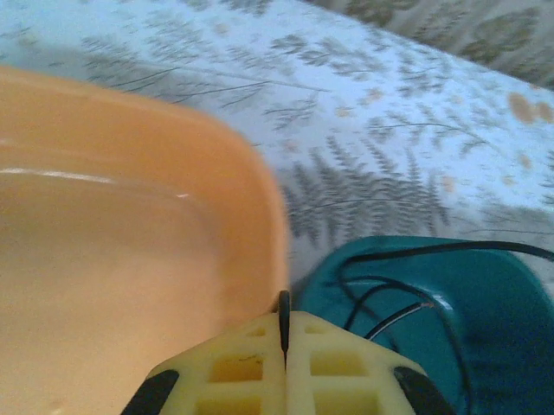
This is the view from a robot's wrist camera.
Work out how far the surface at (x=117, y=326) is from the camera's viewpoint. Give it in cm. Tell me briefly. 16.1 centimeters or so.
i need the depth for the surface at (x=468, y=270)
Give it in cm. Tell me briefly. Estimated at 20.0 centimeters.
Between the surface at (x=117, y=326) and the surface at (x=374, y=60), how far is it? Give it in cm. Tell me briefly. 27.8 centimeters or so.
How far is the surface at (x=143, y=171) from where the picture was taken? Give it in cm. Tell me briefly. Roughly 17.2 centimeters.
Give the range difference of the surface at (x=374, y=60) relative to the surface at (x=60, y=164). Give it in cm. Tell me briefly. Looks like 12.8 centimeters.
